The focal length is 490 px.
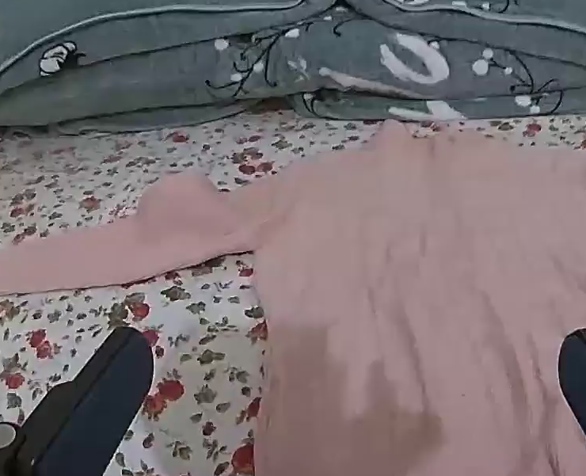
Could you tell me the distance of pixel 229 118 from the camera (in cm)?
71.6

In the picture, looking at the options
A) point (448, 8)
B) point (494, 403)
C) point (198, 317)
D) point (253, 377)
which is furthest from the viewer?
point (448, 8)

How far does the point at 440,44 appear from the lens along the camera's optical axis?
60.1 centimetres

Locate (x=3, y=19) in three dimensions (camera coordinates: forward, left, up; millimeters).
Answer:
(607, 465, 321)

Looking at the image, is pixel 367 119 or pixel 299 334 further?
pixel 367 119

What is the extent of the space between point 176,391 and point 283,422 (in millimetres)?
83

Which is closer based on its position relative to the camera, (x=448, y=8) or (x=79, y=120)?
(x=448, y=8)

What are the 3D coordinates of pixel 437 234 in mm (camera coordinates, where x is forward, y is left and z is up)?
(425, -129, 2)

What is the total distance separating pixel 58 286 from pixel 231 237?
180 mm

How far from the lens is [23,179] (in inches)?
25.47

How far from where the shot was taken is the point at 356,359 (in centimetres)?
33.4

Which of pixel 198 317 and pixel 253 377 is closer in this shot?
pixel 253 377

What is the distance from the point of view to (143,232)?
1.607 ft

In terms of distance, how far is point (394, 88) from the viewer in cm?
62.3

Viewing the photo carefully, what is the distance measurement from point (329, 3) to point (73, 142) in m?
0.46

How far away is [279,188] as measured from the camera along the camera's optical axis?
20.47 inches

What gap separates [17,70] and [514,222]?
0.69 m

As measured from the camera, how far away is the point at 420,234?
0.43 metres

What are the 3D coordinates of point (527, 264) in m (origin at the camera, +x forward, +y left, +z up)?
(0.376, -0.196, -0.026)

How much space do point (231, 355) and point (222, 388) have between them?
0.03 meters

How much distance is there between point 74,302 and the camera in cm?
41.8

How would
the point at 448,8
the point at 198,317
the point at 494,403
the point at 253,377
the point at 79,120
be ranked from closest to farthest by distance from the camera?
the point at 494,403, the point at 253,377, the point at 198,317, the point at 448,8, the point at 79,120

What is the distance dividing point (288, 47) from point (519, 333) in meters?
0.47
